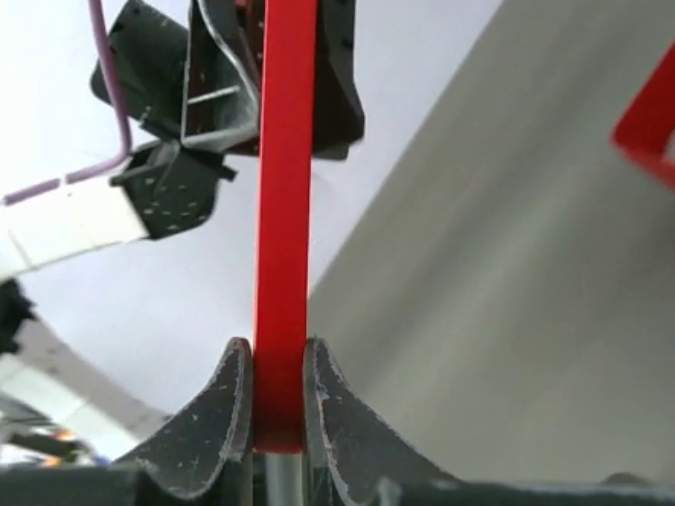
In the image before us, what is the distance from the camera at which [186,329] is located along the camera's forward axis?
0.947 meters

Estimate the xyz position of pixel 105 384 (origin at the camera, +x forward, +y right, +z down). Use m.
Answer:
(0.582, -0.233, 0.133)

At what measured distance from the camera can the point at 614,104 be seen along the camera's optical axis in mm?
457

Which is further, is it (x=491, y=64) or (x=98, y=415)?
(x=491, y=64)

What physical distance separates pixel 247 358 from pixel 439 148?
60.8 centimetres

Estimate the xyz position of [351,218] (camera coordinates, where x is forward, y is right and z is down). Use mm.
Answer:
(880, 19, -50)

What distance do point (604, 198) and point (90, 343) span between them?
79.6cm

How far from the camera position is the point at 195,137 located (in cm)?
31.4

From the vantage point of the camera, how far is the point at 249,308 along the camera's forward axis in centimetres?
93.9

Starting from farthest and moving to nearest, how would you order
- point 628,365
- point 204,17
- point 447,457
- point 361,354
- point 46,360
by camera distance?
point 361,354
point 46,360
point 447,457
point 628,365
point 204,17

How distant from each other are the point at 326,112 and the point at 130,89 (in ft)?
0.563

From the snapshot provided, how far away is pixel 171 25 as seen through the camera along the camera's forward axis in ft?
1.310

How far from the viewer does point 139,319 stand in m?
0.928

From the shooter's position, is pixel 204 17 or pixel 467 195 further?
pixel 467 195

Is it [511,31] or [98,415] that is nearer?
[98,415]

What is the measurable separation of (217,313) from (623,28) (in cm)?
67.1

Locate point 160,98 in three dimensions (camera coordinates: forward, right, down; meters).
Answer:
(0.408, -0.122, -0.107)

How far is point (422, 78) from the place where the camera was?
807mm

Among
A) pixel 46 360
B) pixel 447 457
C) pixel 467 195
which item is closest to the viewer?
pixel 447 457

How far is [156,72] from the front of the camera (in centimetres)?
39.8

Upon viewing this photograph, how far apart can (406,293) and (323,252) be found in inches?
11.97

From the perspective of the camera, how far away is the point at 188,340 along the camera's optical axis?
95.6 centimetres

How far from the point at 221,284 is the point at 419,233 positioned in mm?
384
